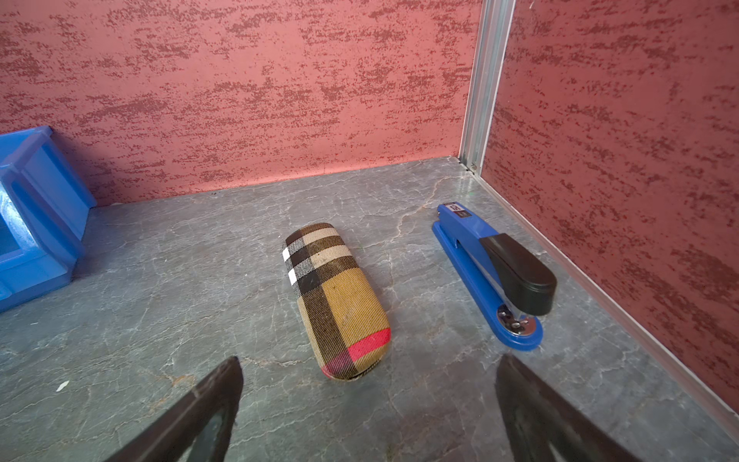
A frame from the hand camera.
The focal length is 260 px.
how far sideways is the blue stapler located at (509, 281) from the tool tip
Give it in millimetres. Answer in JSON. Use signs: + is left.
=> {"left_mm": -109}
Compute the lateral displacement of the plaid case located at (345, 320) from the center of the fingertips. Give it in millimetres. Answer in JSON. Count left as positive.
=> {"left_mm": 13}
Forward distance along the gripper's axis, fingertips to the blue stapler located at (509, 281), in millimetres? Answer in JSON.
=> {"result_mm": 91}
